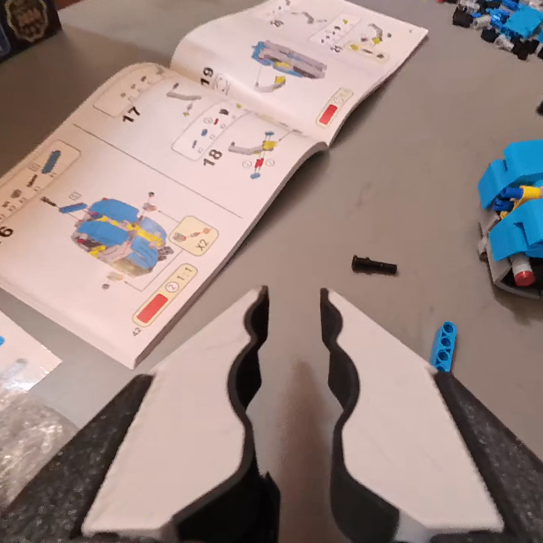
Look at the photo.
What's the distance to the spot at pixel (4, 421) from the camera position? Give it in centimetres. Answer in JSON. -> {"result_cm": 13.5}
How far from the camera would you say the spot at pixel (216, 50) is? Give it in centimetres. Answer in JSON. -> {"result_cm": 30.6}
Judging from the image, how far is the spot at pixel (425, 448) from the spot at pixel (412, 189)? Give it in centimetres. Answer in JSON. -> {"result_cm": 21.4}
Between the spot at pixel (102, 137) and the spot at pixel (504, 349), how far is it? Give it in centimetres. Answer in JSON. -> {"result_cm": 24.7}
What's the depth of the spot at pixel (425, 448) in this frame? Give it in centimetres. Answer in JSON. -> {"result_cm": 6.9}
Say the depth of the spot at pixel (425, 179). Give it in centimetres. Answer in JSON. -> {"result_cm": 26.4}
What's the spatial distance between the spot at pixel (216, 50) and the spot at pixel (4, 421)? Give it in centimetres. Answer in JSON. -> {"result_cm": 26.5}
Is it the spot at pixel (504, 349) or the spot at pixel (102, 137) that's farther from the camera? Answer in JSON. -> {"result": "spot at pixel (102, 137)"}
